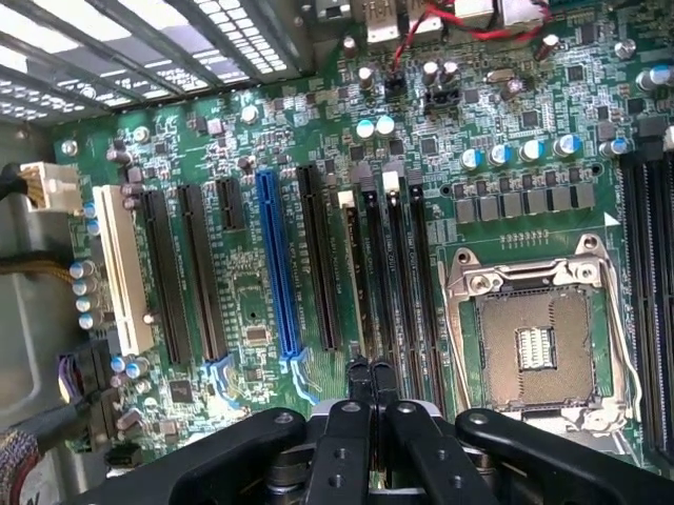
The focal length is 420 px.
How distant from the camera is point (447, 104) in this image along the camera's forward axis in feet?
0.598

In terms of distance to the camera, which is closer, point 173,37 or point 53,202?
point 173,37

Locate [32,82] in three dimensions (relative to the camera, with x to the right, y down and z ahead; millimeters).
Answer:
(-124, -71, 166)

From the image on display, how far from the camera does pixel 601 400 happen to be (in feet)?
0.634

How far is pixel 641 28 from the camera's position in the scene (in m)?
0.178

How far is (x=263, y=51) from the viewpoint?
16.5 cm

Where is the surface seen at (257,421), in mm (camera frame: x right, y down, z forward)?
(-19, 40, 101)

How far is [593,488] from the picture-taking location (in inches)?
3.06

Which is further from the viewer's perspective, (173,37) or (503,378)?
(503,378)

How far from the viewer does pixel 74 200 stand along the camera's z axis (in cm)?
21.5

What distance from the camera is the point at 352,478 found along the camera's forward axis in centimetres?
7.6

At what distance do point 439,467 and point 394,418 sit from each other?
0.097 feet

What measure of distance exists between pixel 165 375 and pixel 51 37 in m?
0.164

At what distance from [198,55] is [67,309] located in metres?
0.152

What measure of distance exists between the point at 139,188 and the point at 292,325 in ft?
0.342

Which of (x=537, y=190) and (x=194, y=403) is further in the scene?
(x=194, y=403)

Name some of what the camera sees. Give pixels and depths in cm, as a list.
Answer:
- open processor socket (535, 342): 19.5 cm

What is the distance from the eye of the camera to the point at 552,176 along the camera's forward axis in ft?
0.614
